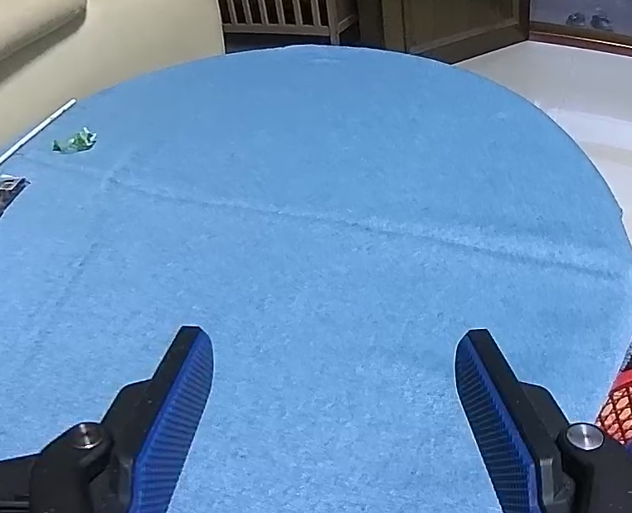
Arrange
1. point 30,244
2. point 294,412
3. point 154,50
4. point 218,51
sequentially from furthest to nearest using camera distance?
1. point 218,51
2. point 154,50
3. point 30,244
4. point 294,412

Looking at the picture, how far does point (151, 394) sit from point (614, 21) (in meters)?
3.098

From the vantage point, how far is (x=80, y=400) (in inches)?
13.55

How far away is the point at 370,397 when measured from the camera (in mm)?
322

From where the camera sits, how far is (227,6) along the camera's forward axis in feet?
7.429

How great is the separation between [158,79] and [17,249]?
1.404 feet

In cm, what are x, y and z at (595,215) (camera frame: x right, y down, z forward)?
(25.5, -3.2, 41.4)

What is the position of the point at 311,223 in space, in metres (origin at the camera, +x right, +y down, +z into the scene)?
(-0.004, -0.030, 0.465)

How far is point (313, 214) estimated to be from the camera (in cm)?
47.4

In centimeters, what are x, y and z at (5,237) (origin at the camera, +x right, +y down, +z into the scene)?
(-36.1, -1.3, 51.4)

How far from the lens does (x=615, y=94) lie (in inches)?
70.72

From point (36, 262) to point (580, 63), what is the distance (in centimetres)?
238.3

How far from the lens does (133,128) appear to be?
0.668 m

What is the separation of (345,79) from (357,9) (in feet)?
5.609

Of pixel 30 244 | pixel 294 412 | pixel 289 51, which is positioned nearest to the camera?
pixel 294 412

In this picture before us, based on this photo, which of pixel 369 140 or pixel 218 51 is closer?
pixel 369 140

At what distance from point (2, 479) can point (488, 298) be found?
0.350 m

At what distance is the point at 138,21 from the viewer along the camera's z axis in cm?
87.9

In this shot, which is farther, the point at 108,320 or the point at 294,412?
the point at 108,320

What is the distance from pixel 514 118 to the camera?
0.560 meters

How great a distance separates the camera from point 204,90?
727mm

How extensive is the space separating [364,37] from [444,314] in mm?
2092

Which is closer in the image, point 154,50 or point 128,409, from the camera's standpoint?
point 128,409
